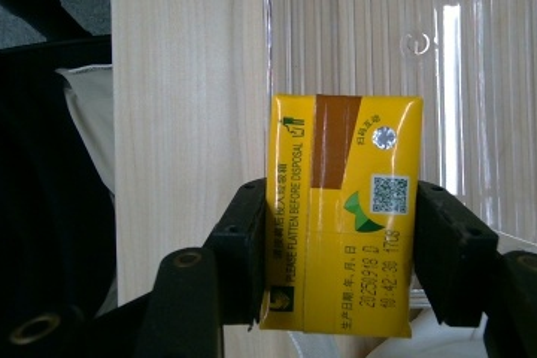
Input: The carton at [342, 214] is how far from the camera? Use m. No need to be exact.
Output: It's 0.07 m away.
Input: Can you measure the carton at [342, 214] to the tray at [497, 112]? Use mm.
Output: About 171 mm.
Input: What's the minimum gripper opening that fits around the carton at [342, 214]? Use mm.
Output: Approximately 32 mm.
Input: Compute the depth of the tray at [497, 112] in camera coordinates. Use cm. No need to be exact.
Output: The depth is 19 cm.
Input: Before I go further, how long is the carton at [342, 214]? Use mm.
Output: Maybe 51 mm.
